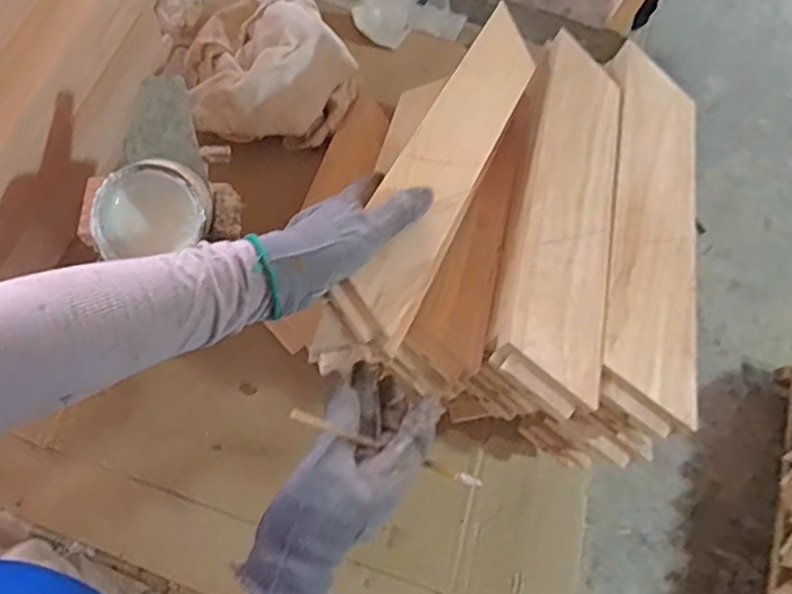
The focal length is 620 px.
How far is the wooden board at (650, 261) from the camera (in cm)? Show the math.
Edge pixels: (650, 59), (650, 429)
True size ~ 27.5 cm
Size in pixels = 429 - 59 = 370 px
Depth = focal length * true size / size in pixels = 620 * 27.5 / 370 = 46.1 cm
